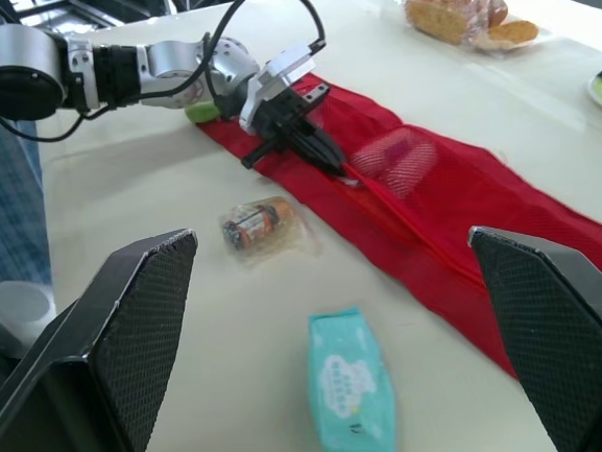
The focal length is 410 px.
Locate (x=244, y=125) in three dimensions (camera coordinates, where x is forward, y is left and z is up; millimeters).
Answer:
(422, 59, 105)

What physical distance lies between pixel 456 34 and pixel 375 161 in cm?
33.6

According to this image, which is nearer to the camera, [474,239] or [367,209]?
[474,239]

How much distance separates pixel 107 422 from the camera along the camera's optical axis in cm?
6.1

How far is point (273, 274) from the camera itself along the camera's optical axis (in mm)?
344

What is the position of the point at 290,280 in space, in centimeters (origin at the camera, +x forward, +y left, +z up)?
(33.9, 0.9, -4.5)

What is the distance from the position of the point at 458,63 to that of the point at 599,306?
1.990 feet

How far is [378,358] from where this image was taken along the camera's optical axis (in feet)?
0.873

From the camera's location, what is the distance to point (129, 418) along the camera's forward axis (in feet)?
0.212

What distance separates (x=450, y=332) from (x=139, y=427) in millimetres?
277

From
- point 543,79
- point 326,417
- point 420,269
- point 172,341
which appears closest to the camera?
point 172,341

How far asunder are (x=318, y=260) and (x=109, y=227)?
0.204 meters

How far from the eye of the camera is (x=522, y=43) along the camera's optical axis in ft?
1.867

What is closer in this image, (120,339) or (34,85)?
(120,339)

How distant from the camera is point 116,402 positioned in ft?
0.201

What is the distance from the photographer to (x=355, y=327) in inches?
11.14

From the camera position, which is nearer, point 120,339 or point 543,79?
point 120,339

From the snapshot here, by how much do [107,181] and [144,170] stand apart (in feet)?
0.129

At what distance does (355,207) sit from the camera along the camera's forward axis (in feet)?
1.273

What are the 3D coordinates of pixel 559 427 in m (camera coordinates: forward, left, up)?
(0.071, -0.045, -0.035)

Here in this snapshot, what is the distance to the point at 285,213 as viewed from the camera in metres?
0.368

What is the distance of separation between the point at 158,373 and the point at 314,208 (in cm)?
32.3

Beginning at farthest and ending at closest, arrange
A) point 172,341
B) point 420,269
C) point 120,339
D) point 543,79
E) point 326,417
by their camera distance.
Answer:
point 543,79 > point 420,269 > point 326,417 > point 172,341 > point 120,339
